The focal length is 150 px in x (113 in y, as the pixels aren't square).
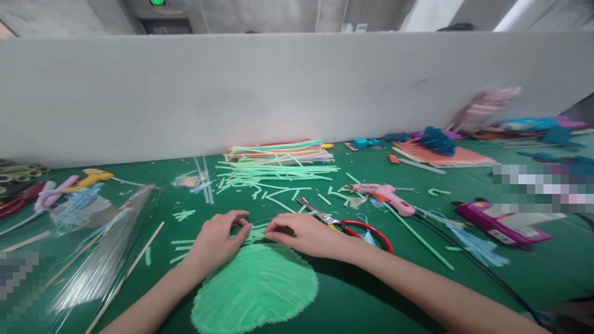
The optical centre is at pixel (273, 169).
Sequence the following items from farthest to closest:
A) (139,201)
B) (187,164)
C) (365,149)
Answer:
(365,149)
(187,164)
(139,201)

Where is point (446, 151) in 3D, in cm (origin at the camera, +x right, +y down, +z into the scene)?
(59.9, -8.2, 51.3)

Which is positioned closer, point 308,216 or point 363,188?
point 308,216

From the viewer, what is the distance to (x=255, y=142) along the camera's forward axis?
1133 mm

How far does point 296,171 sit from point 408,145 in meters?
0.50

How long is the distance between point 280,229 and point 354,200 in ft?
0.68

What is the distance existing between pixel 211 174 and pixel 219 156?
13.6cm

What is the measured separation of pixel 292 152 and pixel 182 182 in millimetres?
350

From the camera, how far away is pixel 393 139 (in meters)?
0.61

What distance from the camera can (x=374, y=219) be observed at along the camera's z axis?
1.044 ft

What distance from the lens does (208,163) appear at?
53.0cm

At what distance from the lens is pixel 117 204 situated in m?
0.38

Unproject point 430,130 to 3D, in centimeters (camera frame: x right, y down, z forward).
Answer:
(58.2, -19.0, 55.1)

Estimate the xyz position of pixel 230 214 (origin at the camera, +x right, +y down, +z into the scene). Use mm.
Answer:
(-81, 114, 278)

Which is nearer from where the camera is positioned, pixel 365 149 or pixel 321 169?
pixel 321 169

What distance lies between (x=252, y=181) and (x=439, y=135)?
695 mm

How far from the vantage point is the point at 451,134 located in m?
0.60

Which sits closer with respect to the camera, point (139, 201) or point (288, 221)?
point (288, 221)

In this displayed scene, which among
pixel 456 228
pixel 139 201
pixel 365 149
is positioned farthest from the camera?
pixel 365 149

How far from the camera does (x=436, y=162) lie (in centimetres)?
48.6

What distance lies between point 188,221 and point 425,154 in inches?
31.01

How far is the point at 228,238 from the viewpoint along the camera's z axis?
0.802 feet

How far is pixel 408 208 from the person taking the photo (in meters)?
0.31
